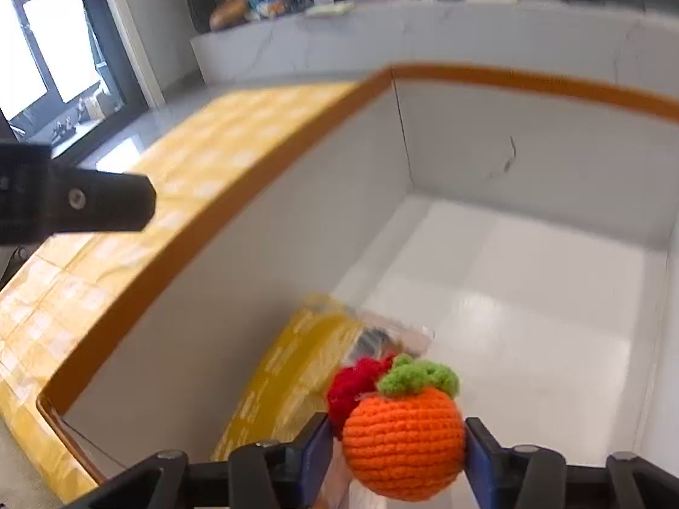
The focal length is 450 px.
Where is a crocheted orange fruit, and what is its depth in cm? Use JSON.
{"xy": [402, 443], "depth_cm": 11.0}
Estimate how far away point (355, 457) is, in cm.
11.5
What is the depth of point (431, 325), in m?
0.271
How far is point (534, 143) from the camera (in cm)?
27.1
